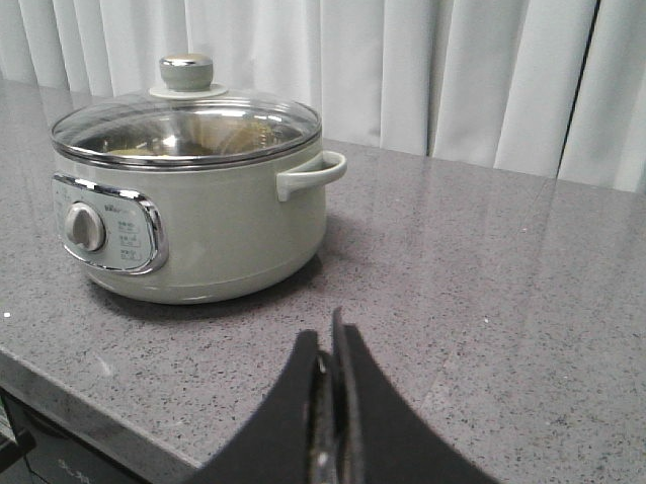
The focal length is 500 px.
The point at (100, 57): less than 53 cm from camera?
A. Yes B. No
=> B.
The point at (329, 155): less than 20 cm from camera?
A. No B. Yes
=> A.
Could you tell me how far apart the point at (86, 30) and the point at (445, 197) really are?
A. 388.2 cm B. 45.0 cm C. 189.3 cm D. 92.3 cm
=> D.
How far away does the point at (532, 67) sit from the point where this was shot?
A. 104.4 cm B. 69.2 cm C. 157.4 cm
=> B.
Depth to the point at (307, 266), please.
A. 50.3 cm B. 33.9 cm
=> A.
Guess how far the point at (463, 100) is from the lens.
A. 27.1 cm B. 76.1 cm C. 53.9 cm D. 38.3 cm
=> B.
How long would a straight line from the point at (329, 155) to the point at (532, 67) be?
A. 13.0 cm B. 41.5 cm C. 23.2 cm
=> B.
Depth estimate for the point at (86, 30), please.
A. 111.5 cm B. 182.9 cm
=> A.
